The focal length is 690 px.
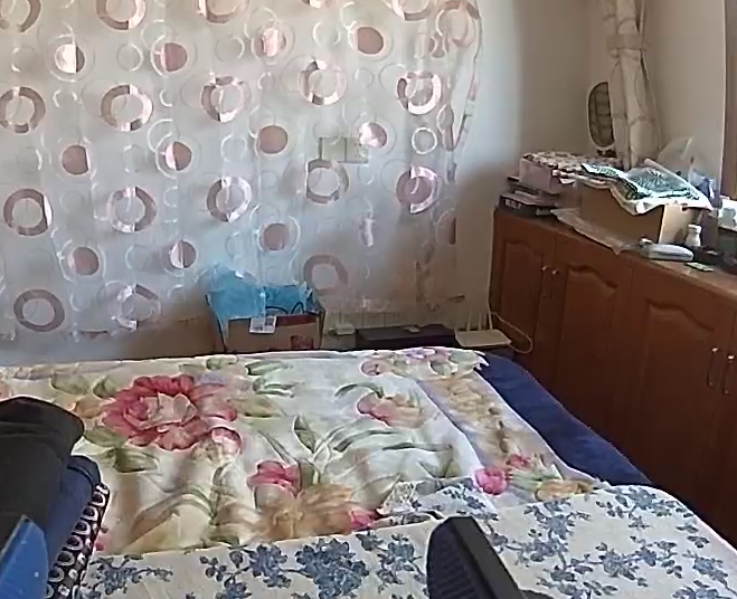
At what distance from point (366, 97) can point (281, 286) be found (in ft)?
2.216

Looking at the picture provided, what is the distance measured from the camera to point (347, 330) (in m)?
2.250

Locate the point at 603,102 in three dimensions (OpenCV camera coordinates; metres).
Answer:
(0.874, -0.716, 2.338)

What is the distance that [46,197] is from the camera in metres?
1.886

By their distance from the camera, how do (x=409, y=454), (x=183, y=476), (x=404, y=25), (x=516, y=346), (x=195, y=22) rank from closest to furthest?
(x=183, y=476)
(x=409, y=454)
(x=195, y=22)
(x=404, y=25)
(x=516, y=346)

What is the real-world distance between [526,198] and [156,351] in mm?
1351

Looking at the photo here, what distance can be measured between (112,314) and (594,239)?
1.497 metres

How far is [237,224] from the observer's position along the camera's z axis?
214.1 centimetres

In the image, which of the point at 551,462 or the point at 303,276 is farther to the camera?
the point at 303,276

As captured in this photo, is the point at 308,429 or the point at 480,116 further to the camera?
the point at 480,116

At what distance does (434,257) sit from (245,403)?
122.0cm

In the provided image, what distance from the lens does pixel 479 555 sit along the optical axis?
103 millimetres

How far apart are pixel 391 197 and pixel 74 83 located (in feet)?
3.535

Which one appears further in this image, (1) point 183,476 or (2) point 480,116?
(2) point 480,116

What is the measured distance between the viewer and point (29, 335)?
196.9 cm

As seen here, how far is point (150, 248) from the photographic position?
2.054 meters

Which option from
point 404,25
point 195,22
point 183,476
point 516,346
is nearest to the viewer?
point 183,476

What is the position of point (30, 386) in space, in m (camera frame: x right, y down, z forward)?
(-0.702, 0.177, 1.304)

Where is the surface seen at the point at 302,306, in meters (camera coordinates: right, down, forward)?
(-0.204, 0.022, 2.122)

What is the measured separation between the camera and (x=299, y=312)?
208.6 centimetres

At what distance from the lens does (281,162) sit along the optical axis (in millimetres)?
2139

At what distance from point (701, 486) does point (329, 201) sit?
1418 mm

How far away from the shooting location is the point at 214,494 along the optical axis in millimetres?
1007
